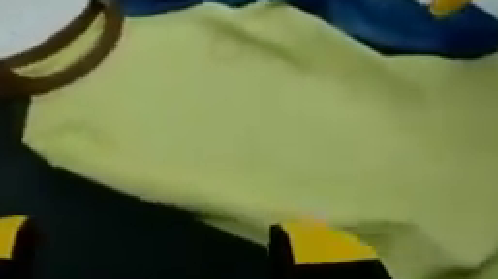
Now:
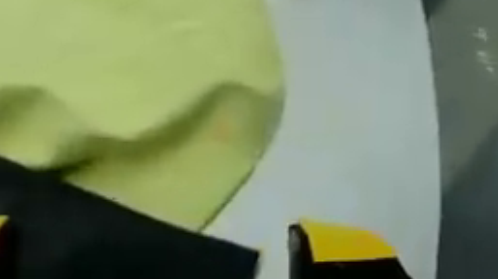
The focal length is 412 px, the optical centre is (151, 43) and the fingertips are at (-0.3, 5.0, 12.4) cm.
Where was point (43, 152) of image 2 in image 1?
[400, 277]
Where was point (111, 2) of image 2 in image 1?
[411, 121]
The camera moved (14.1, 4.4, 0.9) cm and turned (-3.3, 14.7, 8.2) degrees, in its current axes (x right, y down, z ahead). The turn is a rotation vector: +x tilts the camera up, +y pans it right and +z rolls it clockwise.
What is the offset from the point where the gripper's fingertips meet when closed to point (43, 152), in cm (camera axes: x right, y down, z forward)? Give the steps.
In image 1: (400, 277)
Lens distortion: too large to triangulate
Depth ≈ 17.7 cm
Right of the camera ≈ -4.9 cm
Down from the camera ≈ 4.9 cm
From the fingertips = (right, down, depth) − fingertips = (-4.9, 4.9, 17.7) − (-0.3, 5.0, 12.4) = (-4.6, -0.1, 5.3) cm
Between the fingers? no
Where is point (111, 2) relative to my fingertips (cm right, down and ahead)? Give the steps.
In image 1: (411, 121)
Lens distortion: too large to triangulate
Depth ≈ 26.1 cm
Right of the camera = (x − centre x) × depth ÷ focal length = (111 − 151) × 26.1 ÷ 412 = -2.5 cm
Down from the camera = (y − centre y) × depth ÷ focal length = (2 − 43) × 26.1 ÷ 412 = -2.6 cm
From the fingertips = (right, down, depth) − fingertips = (-2.5, -2.6, 26.1) − (-0.3, 5.0, 12.4) = (-2.2, -7.6, 13.7) cm
Between the fingers? no
